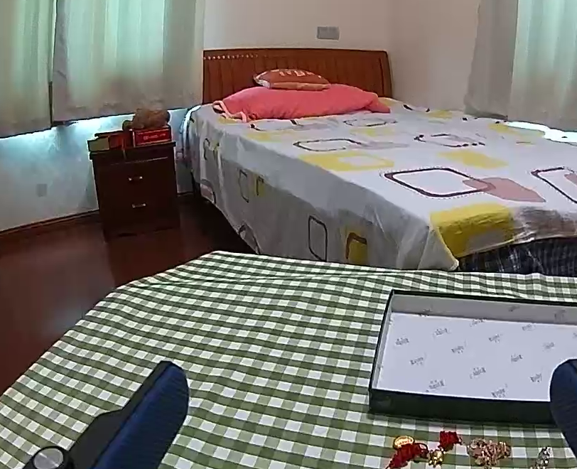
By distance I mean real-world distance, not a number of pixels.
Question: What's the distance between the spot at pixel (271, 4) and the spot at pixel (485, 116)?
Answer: Approx. 156 cm.

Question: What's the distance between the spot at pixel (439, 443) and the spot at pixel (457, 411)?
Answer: Approx. 4 cm.

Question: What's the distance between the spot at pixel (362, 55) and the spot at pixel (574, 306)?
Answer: Approx. 281 cm.

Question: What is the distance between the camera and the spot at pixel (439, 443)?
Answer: Approx. 38 cm.

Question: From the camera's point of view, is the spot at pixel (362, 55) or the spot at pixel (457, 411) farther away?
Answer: The spot at pixel (362, 55).

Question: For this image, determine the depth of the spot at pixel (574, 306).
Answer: Approx. 52 cm.

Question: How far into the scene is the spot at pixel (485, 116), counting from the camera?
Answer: Approx. 225 cm.

